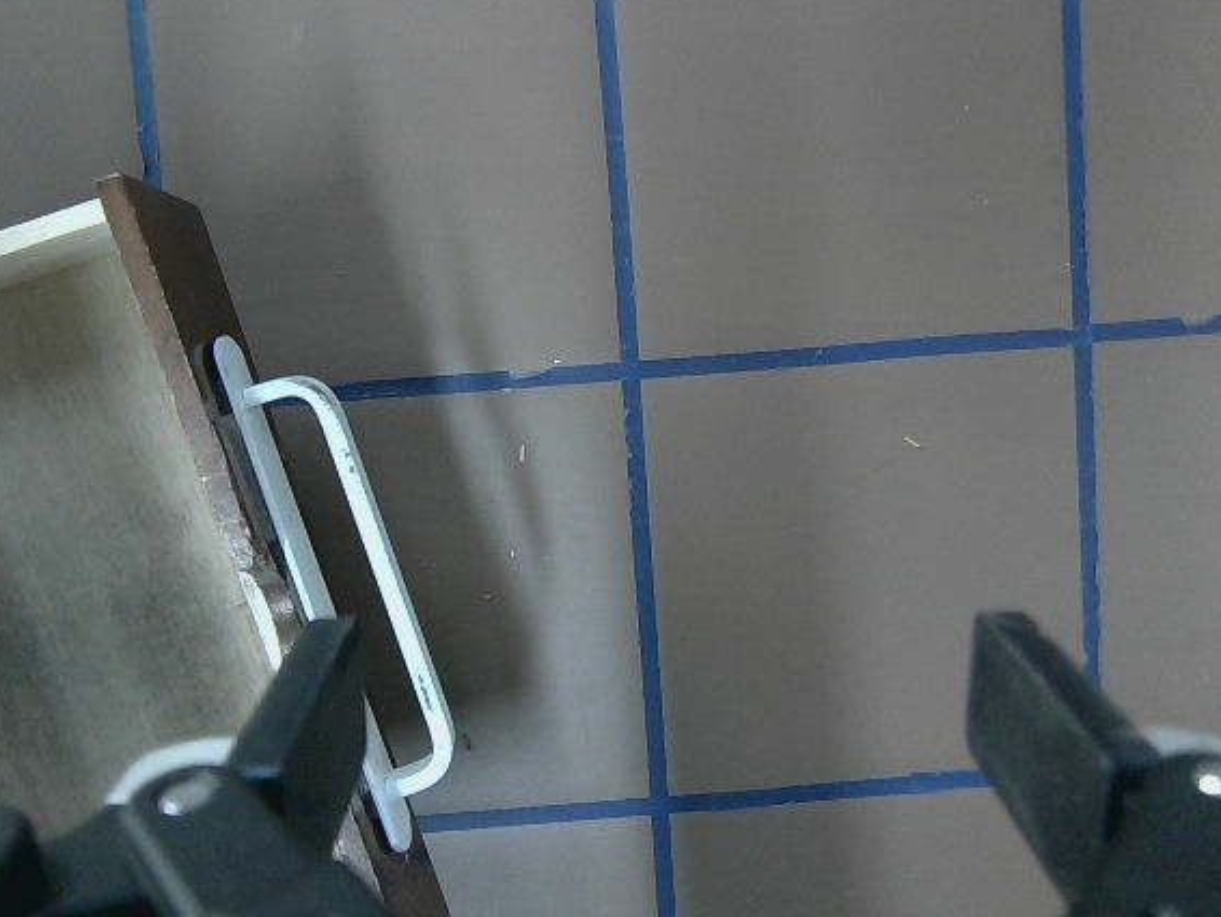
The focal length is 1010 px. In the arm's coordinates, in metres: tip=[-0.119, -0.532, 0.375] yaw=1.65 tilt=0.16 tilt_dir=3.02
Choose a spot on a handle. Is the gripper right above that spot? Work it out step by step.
Handle: at (389, 786)
Going straight down, the gripper lands at: (607, 436)
Error right in the picture ≈ -0.089 m
Error up in the picture ≈ -0.121 m
Picture right, in the arm's axes = (cos(yaw), sin(yaw)) = (cos(1.65), sin(1.65)) = (-0.079, 0.997)
Picture up, in the arm's axes = (-sin(yaw), cos(yaw)) = (-0.997, -0.079)
Move = error right * picture right + error up * picture up = -0.089 * (-0.079, 0.997) + (-0.121) * (-0.997, -0.079) = (0.128, -0.079) m
New position = tip + move = (-0.119, -0.532) + (0.128, -0.079) = (0.009, -0.611) m
Length of the move = sqrt(0.128^2 + (-0.079)^2) = 0.150 m
Lined up (within 0.02 m)? 0.150 >= 0.02, so no
